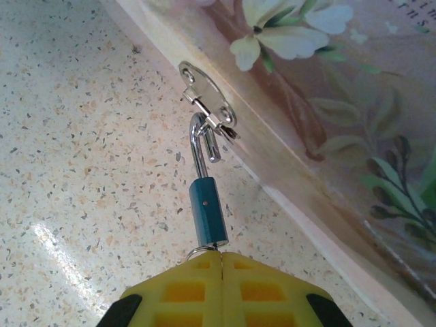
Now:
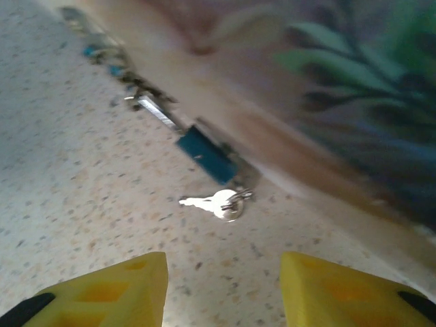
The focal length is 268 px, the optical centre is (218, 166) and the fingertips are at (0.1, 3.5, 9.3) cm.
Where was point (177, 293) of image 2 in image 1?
[156, 227]
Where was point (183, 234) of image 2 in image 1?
[173, 182]
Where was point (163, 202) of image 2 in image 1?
[162, 153]
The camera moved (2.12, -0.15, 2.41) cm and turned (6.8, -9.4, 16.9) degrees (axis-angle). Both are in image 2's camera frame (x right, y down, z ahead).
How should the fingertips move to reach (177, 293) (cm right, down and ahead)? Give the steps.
Match in image 1: (156, 227)
Lens distortion: small
Corrected for the turn = (156, 227) rotated by (-6.8, 9.4, -16.9) degrees = (224, 269)
Parallax in x = 224 - 177 = 47 px
Pixels from centre = 224 - 218 = 6 px
Depth = (focal length * move right - pixels from centre * move ahead) / parallax = (268 * 2.12 - 6 * 2.41) / 47 = (568.16 - 14.46) / 47 = 553.7 / 47 = 11.8 cm
Right of the camera = (x - centre x) * depth / focal length = (177 - 218) * 11.8 / 268 = -1.8 cm
Down from the camera = (y - centre y) * depth / focal length = (293 - 166) * 11.8 / 268 = 5.6 cm
Offset = (right, down, depth) - fingertips = (-1.8, 5.6, 11.8) - (0.1, 3.5, 9.3) = (-1.9, 2.1, 2.5) cm
Between the fingers? no
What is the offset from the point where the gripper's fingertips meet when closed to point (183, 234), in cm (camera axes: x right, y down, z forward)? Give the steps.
Match in image 1: (173, 182)
Lens distortion: small
Corrected for the turn = (173, 182) rotated by (-6.8, 9.4, -16.9) degrees = (228, 220)
Parallax in x = 228 - 183 = 45 px
Pixels from centre = 228 - 218 = 10 px
Depth = (focal length * move right - pixels from centre * move ahead) / parallax = (268 * 2.12 - 10 * 2.41) / 45 = (568.16 - 24.1) / 45 = 544.06 / 45 = 12.1 cm
Right of the camera = (x - centre x) * depth / focal length = (183 - 218) * 12.1 / 268 = -1.6 cm
Down from the camera = (y - centre y) * depth / focal length = (234 - 166) * 12.1 / 268 = 3.1 cm
Offset = (right, down, depth) - fingertips = (-1.6, 3.1, 12.1) - (0.1, 3.5, 9.3) = (-1.7, -0.4, 2.8) cm
Between the fingers? no
